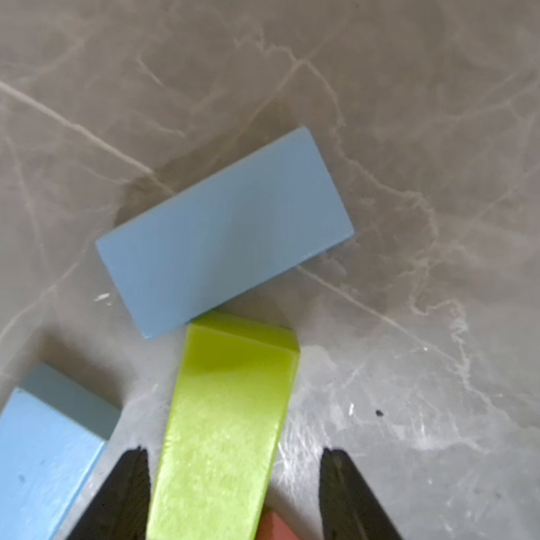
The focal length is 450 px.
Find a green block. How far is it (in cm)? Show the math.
Pixel: (235, 378)
Edge pixels: (168, 424), (275, 450)
Apparent size = √((275 − 168)² + (450 − 424)²) = 110 px
Real size ≈ 2.7 cm
Depth = focal length × real size ÷ apparent size = 450 × 2.7 ÷ 110 = 11.0 cm
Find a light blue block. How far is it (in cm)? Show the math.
Pixel: (258, 218)
Edge pixels: (118, 290), (331, 179)
Apparent size = √((331 − 118)² + (290 − 179)²) = 240 px
Real size ≈ 6.0 cm
Depth = focal length × real size ÷ apparent size = 450 × 6.0 ÷ 240 = 11.2 cm
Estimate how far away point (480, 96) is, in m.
0.123
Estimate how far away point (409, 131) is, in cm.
12.4
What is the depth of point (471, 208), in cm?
12.6
